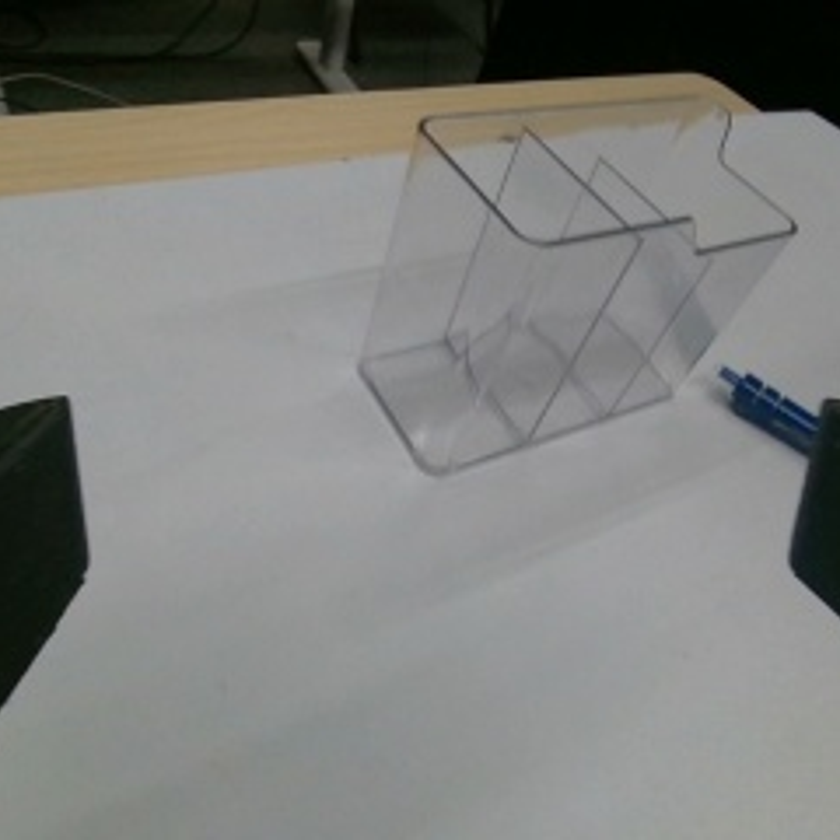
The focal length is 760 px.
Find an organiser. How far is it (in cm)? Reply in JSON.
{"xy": [586, 243], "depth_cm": 19.8}
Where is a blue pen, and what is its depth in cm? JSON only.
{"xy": [757, 400], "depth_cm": 31.4}
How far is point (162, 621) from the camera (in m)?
0.21
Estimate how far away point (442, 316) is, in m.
0.23
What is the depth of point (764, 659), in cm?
24.7
